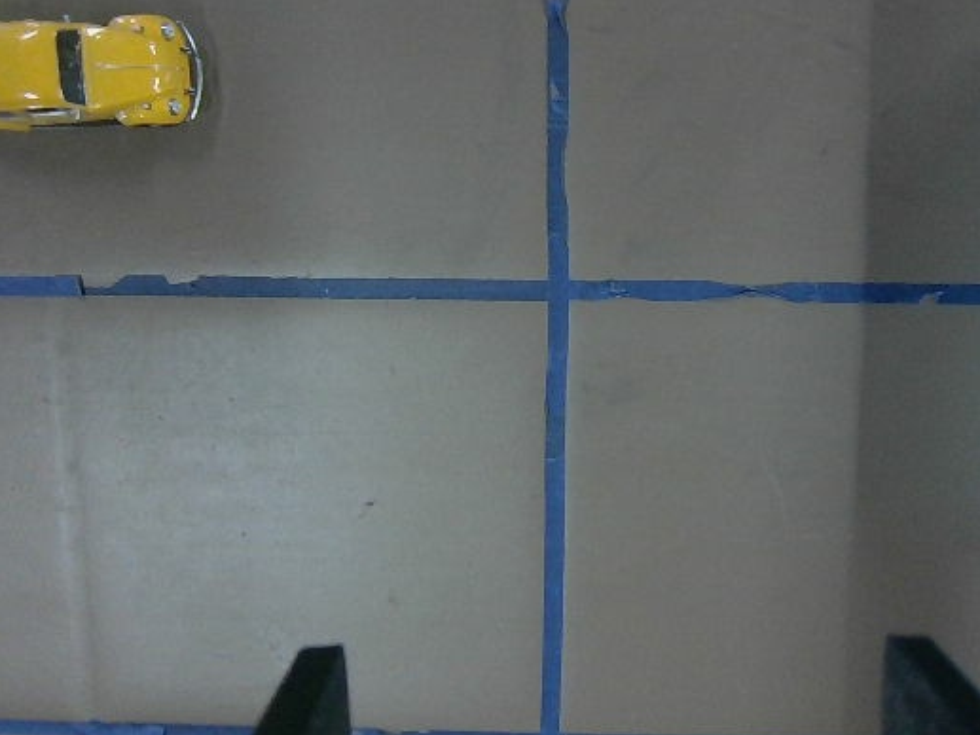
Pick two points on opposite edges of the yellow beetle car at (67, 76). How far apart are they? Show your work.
True size ≈ 4.4 cm
Edges: (66, 19), (69, 123)
Apparent size = √((69 - 66)² + (123 - 19)²) = 104 px
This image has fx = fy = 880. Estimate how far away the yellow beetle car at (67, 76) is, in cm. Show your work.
Distance from the camera = focal length · true size / apparent size = 880 · 4.4 / 104 = 37.2 cm
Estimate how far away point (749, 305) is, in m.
0.426
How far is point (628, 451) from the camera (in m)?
0.440
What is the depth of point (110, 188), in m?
0.425
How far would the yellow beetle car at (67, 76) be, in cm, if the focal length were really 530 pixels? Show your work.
Distance from the camera = focal length · true size / apparent size = 530 · 4.4 / 104 = 22.4 cm
